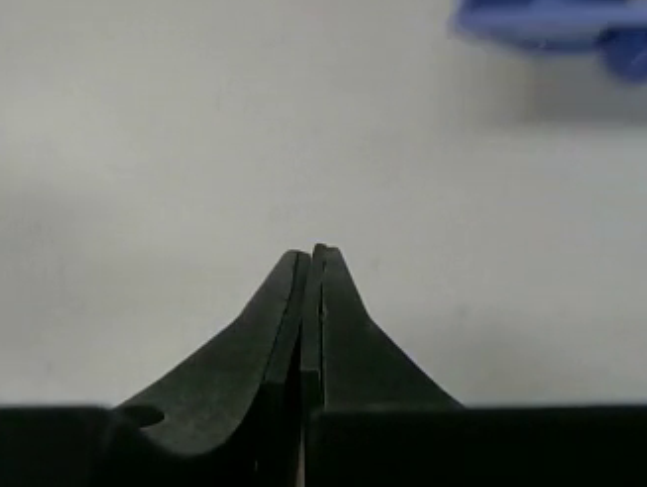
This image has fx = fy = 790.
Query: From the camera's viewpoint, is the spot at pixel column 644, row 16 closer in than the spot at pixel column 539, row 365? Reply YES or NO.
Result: YES.
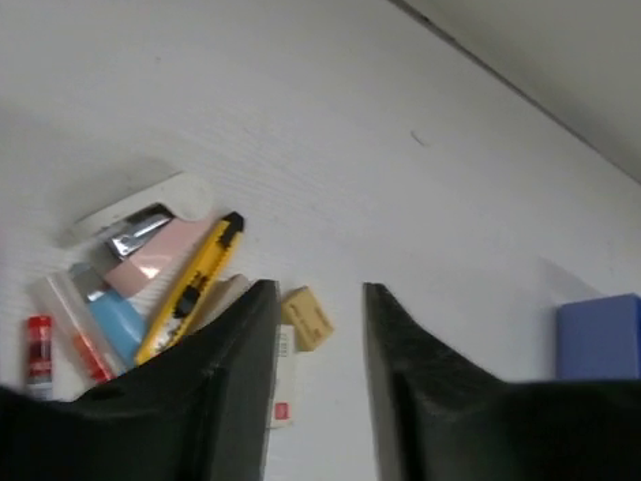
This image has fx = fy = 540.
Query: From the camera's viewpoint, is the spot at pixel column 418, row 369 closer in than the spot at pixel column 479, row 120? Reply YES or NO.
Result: YES.
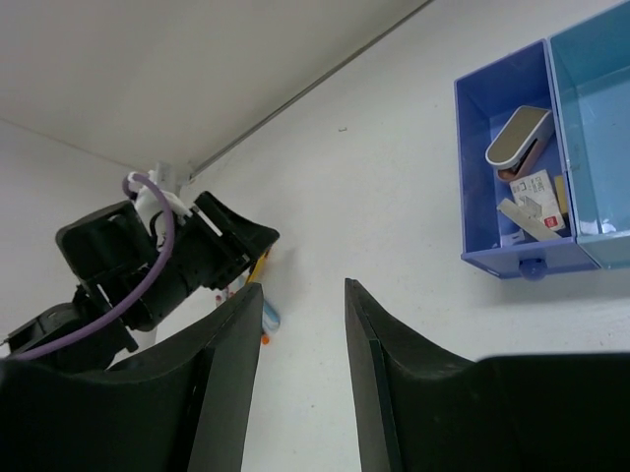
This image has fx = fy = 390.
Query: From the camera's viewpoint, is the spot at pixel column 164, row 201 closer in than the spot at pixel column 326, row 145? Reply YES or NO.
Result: YES.
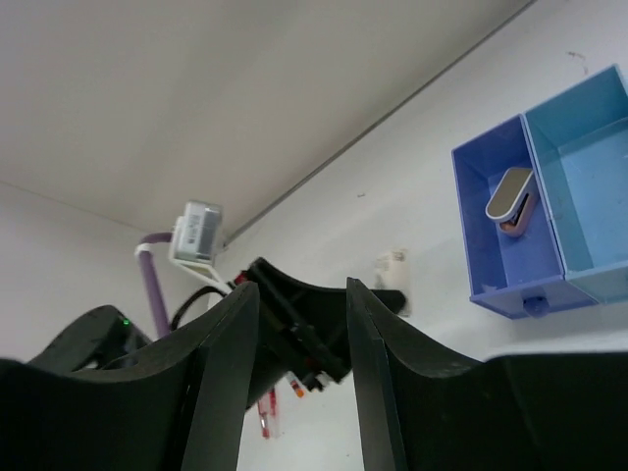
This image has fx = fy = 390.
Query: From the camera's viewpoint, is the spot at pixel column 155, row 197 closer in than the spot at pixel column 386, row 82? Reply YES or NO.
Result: NO.
